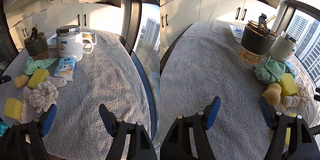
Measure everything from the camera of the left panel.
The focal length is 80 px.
Q1. What's the range from the camera to the grey towel located at <102, 79>?
(A) 13 inches
(B) 8 inches
(C) 5 inches
A1. (B) 8 inches

Q2. how far the tissue pack located at <65, 69> from the grey towel located at <102, 79>
(A) 2 inches
(B) 4 inches
A2. (B) 4 inches

Q3. Compute the depth of the white tray located at <94, 38> in camera coordinates.
(A) 14 inches
(B) 26 inches
A3. (A) 14 inches

Q4. What's the depth of the yellow sponge block located at <37, 78> in this frame?
(A) 12 inches
(B) 7 inches
(C) 4 inches
A4. (B) 7 inches

Q5. camera to point <17, 88> distance pls
(A) 7 inches
(B) 4 inches
A5. (A) 7 inches

Q6. Estimate how far from the lens the straw located at <33, 33> is.
(A) 5 inches
(B) 8 inches
(C) 13 inches
A6. (B) 8 inches

Q7. Distance of point <134, 44> from the lens?
(A) 22 inches
(B) 37 inches
A7. (A) 22 inches

Q8. What is the distance between the camera and the white lidded mug located at <70, 43>?
(A) 2 inches
(B) 4 inches
(C) 5 inches
(D) 8 inches
A8. (D) 8 inches

